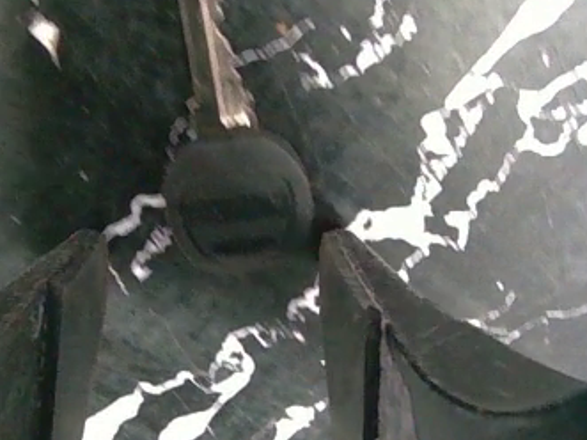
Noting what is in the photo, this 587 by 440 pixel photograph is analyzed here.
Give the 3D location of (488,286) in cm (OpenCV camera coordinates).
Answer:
(4.0, 1.3, 16.3)

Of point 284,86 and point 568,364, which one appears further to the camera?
point 568,364

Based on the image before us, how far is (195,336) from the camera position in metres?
0.166

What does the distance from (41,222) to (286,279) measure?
50mm

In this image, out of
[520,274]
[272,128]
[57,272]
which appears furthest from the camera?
[520,274]

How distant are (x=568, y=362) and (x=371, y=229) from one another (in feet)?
0.195

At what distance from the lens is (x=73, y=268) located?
4.65 inches

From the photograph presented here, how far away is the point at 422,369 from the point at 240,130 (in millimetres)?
69

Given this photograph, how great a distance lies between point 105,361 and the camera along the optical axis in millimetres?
169

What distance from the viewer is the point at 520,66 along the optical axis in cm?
13.4

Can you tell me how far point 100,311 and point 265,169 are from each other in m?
0.039

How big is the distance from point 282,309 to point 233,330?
12 mm

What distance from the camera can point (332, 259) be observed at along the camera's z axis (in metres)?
0.129

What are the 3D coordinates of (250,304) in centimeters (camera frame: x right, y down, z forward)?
(-0.9, 1.7, 16.2)

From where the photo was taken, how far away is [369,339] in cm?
9.4

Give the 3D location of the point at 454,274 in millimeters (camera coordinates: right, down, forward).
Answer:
(33, 11, 160)

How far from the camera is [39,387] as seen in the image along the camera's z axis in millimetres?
96

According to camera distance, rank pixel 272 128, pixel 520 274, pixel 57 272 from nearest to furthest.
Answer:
pixel 57 272
pixel 272 128
pixel 520 274

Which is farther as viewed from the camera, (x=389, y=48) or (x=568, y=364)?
(x=568, y=364)

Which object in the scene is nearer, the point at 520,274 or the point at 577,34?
the point at 577,34

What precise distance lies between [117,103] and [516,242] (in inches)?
3.24

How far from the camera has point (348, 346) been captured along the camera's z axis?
0.100 metres

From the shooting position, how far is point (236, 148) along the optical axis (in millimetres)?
138
